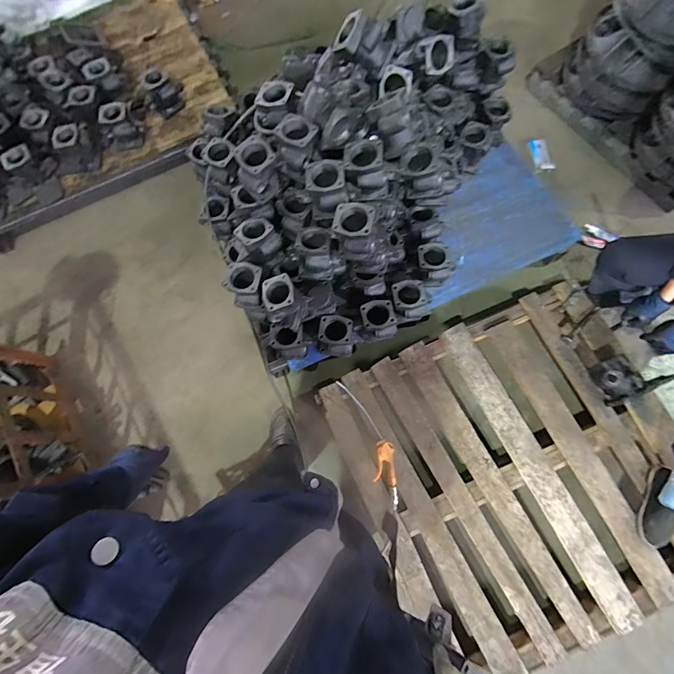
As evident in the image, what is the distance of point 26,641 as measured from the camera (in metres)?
0.174

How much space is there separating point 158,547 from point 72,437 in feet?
3.875

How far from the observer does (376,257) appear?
1062 millimetres

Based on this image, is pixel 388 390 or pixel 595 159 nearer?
pixel 388 390

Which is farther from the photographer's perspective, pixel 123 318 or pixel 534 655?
pixel 123 318

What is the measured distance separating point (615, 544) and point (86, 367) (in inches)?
77.70

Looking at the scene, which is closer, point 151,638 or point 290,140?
point 151,638

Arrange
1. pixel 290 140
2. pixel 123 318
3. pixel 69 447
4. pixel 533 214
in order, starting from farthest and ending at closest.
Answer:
1. pixel 123 318
2. pixel 533 214
3. pixel 69 447
4. pixel 290 140

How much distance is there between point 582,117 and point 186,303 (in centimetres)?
186.6

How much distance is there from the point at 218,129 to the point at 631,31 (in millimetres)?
1486

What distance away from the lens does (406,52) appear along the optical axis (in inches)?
43.45

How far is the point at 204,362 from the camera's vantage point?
145.0cm

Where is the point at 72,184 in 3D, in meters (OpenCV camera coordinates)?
(-1.107, -0.638, 1.531)

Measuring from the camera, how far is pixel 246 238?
110.6cm

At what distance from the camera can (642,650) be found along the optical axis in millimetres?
1105

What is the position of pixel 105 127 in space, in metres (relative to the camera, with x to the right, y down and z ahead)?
(-0.932, -0.846, 1.478)

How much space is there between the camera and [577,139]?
1.671 meters

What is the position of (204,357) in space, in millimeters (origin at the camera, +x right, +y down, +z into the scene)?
(-527, 82, 1455)

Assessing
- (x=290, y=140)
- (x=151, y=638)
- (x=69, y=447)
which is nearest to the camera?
(x=151, y=638)

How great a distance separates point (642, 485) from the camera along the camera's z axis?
45.34 inches

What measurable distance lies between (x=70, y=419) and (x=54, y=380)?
0.868ft

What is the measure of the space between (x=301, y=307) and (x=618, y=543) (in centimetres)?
120.6

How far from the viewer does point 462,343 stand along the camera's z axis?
128.5 centimetres
